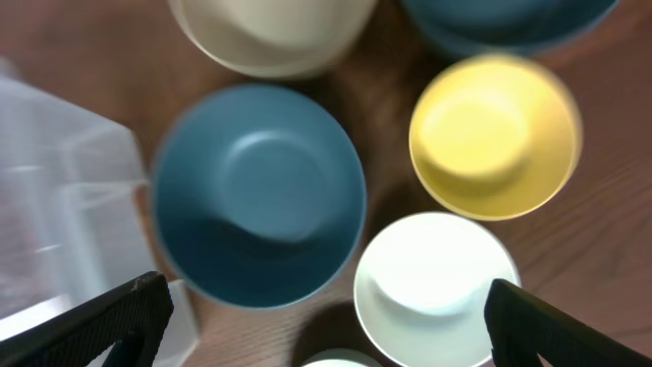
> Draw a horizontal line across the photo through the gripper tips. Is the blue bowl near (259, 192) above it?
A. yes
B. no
A
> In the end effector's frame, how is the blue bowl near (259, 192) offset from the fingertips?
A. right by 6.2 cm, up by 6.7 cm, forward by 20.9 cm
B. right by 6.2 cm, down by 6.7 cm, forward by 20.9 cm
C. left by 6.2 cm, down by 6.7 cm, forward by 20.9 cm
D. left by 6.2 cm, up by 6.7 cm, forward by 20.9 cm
C
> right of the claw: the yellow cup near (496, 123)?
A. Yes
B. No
A
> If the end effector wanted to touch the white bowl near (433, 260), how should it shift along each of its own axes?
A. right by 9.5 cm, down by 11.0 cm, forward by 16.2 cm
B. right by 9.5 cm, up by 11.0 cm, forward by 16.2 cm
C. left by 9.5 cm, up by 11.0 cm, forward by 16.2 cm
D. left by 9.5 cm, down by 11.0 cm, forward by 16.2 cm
A
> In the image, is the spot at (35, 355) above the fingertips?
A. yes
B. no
B
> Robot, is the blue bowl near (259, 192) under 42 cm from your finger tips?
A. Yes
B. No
A
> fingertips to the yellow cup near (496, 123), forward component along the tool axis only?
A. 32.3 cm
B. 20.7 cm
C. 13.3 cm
B
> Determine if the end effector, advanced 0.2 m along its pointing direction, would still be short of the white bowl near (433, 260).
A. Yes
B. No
B
